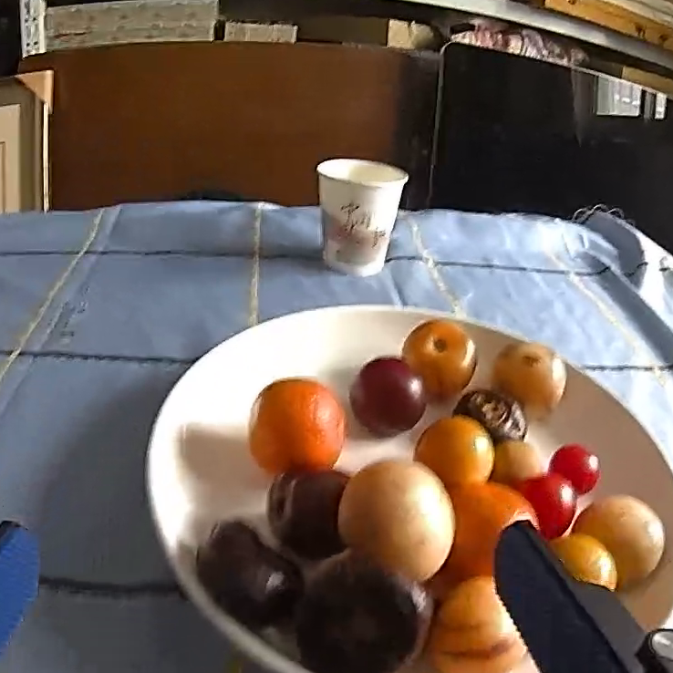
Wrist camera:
The paper cup is fixed in place. Closer to the camera or farther from it: which way does the dark purple fruit at (360, 620) have to go to reach it?
farther
Answer down or up: on screen, which way is the dark purple fruit at (360, 620) from the white bowl at (182, 429)?
down
The white bowl at (182, 429) is the destination. Which way should the dark purple fruit at (360, 620) be pushed: left or right?
left
